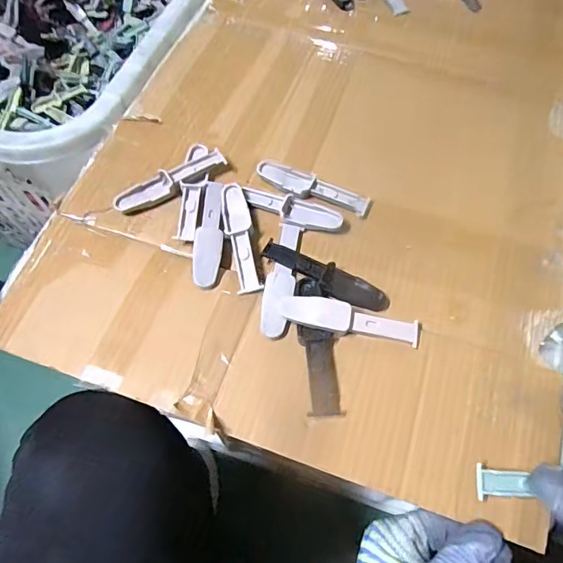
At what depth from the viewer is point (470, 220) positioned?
392mm

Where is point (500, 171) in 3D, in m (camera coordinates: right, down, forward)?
(0.210, -0.105, 0.424)

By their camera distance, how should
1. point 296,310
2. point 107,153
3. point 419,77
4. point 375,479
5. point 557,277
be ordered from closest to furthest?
point 375,479, point 296,310, point 557,277, point 107,153, point 419,77

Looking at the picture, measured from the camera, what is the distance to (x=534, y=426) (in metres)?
0.30

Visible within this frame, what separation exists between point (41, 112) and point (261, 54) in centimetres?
49.8

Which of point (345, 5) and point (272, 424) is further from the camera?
point (345, 5)

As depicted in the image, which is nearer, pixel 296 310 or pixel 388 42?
pixel 296 310

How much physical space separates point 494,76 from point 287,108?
23.5 centimetres

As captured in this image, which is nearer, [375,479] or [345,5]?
[375,479]

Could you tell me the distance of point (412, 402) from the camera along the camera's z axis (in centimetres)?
31.1

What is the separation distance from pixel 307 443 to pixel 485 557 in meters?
0.12

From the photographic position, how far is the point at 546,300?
0.35 meters

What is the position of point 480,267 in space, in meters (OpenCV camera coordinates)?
(0.165, -0.011, 0.368)

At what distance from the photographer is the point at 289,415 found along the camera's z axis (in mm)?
306

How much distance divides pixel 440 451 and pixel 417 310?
10.4 centimetres

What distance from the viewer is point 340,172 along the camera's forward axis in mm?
422

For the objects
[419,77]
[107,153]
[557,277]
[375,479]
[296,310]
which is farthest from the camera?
[419,77]

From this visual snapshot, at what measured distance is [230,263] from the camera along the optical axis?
361mm

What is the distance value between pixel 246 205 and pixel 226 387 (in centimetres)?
15.7

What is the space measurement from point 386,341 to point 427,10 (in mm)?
440

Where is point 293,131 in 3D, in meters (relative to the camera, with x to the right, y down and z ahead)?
(0.012, -0.149, 0.442)

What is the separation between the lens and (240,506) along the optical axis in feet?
1.97

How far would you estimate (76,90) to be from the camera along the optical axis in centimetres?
81.8
